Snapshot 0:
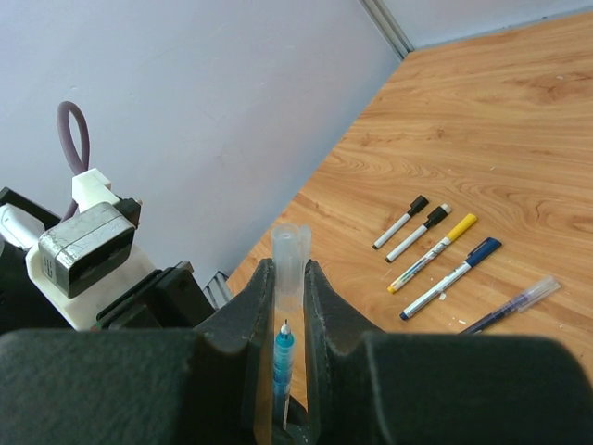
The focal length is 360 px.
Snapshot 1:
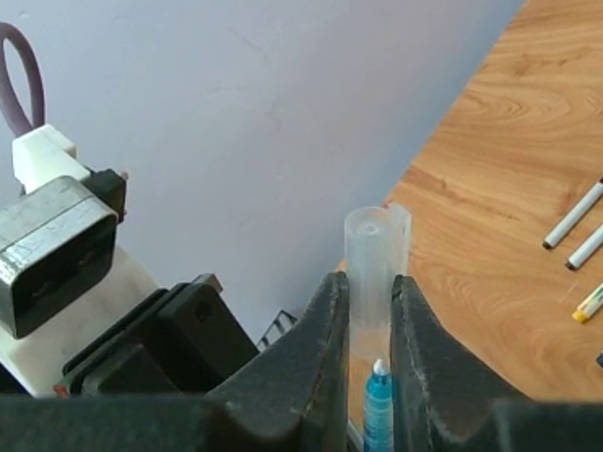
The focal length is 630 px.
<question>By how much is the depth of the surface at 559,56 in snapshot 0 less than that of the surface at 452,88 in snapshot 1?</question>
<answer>371 mm.</answer>
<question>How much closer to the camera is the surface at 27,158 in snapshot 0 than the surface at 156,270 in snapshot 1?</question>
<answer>180 mm.</answer>
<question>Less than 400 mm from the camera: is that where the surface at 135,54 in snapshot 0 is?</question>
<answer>No.</answer>
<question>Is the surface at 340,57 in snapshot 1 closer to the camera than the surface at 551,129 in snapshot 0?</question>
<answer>No.</answer>
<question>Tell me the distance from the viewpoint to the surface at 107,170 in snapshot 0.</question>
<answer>Roughly 728 mm.</answer>
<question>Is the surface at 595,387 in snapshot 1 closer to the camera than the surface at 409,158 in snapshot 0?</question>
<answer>Yes.</answer>
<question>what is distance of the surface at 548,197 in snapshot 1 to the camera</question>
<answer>Roughly 557 mm.</answer>
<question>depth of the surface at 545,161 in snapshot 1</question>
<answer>Roughly 591 mm.</answer>
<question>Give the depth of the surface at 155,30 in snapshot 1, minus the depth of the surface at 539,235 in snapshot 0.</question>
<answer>399 mm.</answer>
